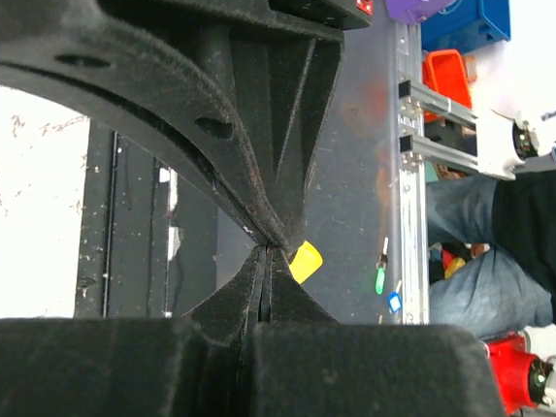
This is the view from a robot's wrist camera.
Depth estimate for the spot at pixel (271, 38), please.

About 3.9 in.

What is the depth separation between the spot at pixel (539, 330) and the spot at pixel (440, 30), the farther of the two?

By about 43.0 in.

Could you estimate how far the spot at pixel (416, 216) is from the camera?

Depth: 29.2 in.

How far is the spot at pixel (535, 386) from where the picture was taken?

Somewhere near 30.2 in.

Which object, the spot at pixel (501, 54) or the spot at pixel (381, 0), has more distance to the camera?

the spot at pixel (501, 54)

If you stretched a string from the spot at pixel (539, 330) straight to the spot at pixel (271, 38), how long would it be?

Around 43.8 in.

